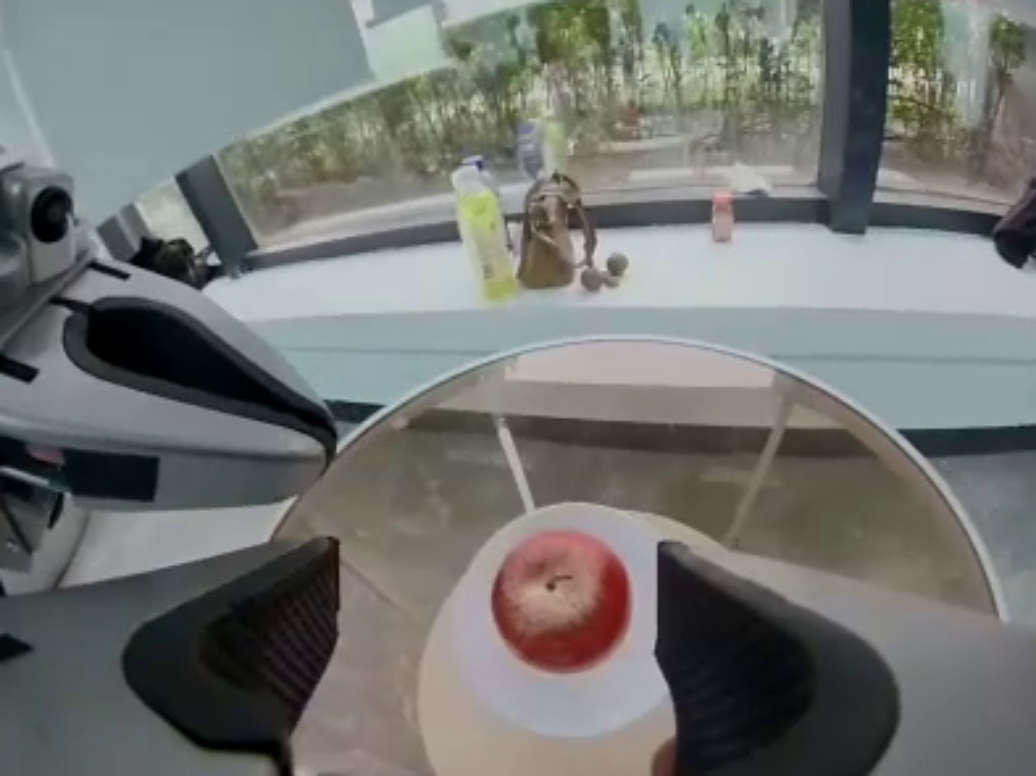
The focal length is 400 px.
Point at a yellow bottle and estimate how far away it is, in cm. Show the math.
Location: (485, 238)
Edges: (469, 165), (497, 302)
Apparent size = sqrt((497 - 469)^2 + (302 - 165)^2) = 140 px
Actual size: about 25.1 cm
Distance from the camera = focal length * actual size / apparent size = 400 * 25.1 / 140 = 71.7 cm
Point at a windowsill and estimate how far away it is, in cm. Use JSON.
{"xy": [800, 290], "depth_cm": 55.4}
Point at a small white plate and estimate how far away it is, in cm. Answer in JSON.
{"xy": [553, 693], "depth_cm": 19.7}
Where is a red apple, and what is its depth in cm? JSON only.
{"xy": [564, 601], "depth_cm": 19.8}
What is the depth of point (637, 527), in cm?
28.2
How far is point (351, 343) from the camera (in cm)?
92.2
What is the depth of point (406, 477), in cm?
40.6
